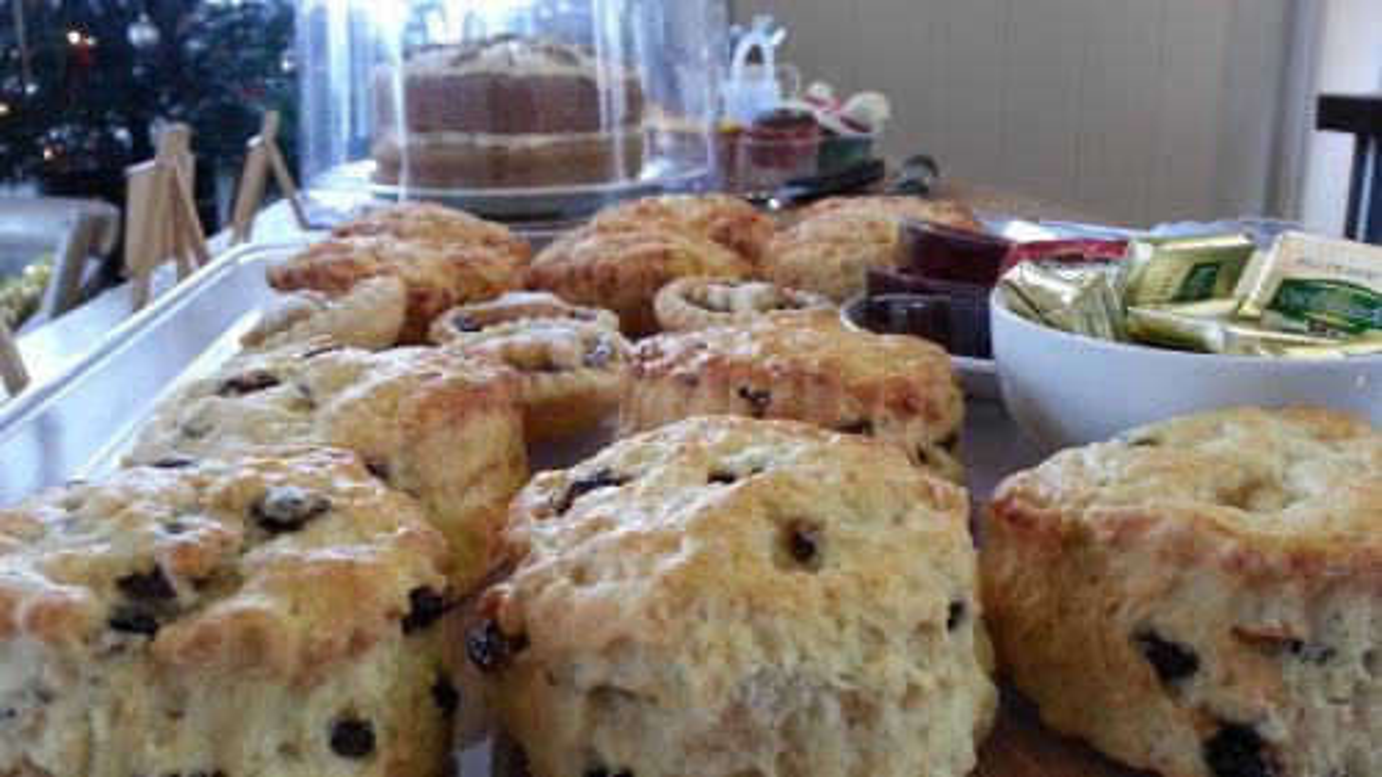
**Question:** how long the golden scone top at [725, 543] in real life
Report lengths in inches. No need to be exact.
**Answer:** 3 in

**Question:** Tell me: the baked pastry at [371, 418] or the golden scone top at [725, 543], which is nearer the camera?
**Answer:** The golden scone top

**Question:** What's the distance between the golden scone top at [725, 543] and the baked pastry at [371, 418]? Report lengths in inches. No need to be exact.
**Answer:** 4 in

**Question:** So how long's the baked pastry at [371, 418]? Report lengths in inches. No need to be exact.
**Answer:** 3 in

